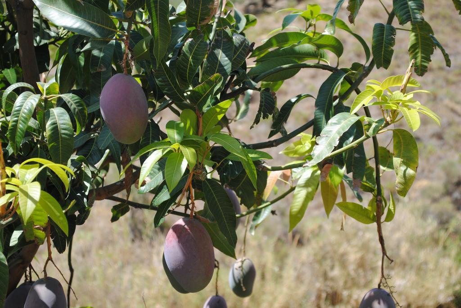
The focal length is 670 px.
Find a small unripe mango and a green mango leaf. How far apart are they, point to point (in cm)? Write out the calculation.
Small unripe mango: at (188, 256), depth: about 104.8 cm
Green mango leaf: at (296, 54), depth: about 124.1 cm
Offset in the image plane: about 39.6 cm
Depth offset = 124.1 - 104.8 = 19.3 cm
Straight-line distance = sqrt(offset in the image plane^2 + depth offset^2) = sqrt(39.6^2 + 19.3^2) = 44.1 cm
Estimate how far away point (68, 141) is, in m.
1.03
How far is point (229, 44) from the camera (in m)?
1.06
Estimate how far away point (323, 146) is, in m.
1.07
